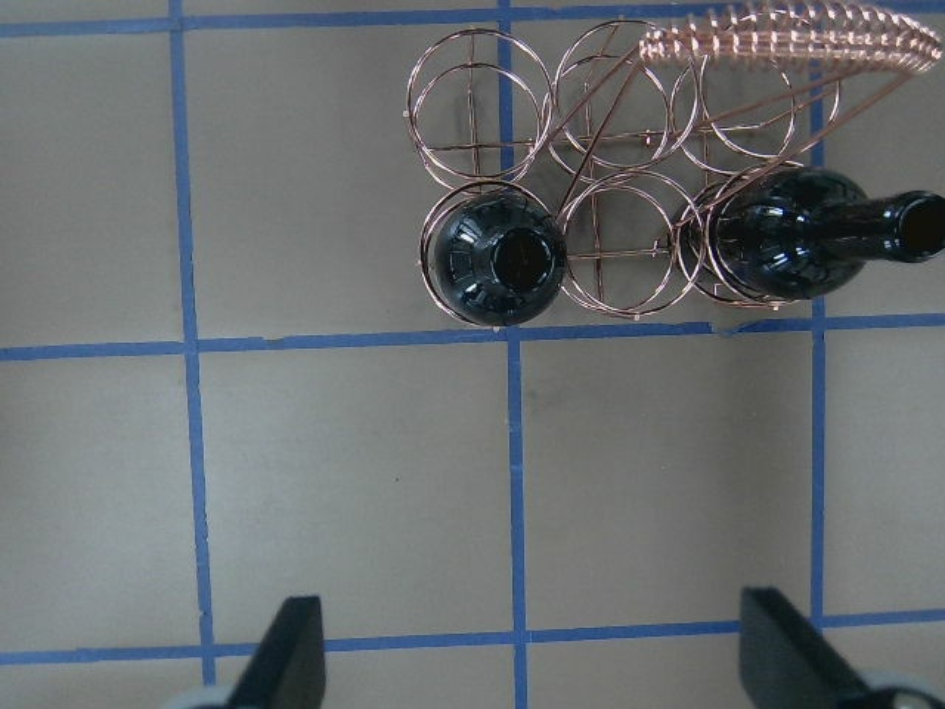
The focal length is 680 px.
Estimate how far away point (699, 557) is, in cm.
54.0
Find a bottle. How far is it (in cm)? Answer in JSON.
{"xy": [499, 254], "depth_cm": 26.5}
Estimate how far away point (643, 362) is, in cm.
52.8
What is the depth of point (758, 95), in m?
0.519
